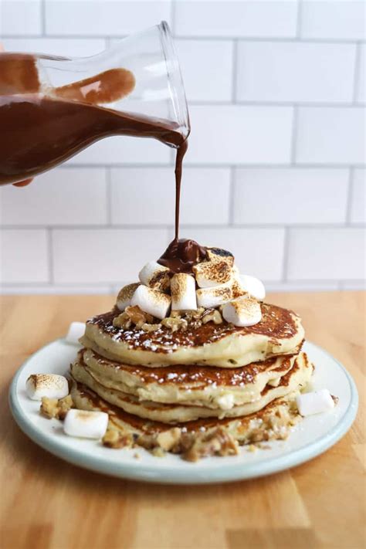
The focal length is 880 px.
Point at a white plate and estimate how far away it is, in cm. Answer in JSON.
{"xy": [174, 465], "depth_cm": 47.4}
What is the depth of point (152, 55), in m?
0.562
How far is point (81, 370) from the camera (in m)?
0.577
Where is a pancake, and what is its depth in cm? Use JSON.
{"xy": [196, 411], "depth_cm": 52.0}
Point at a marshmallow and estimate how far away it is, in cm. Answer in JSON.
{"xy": [86, 424], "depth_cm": 49.9}
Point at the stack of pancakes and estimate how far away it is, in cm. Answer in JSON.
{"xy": [194, 377], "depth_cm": 52.4}
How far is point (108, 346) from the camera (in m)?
0.554
